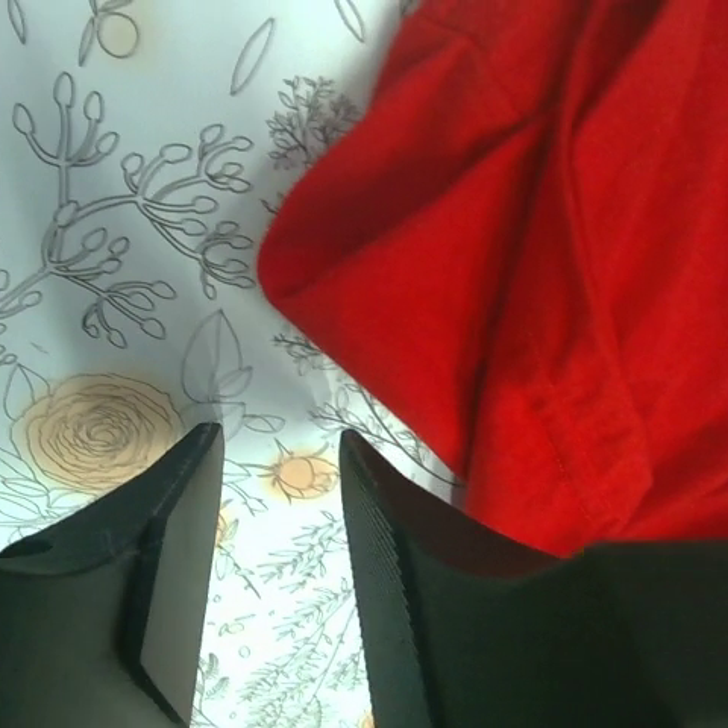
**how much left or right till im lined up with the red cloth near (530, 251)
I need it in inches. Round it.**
2 inches right

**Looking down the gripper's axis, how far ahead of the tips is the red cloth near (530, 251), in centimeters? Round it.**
2 centimeters

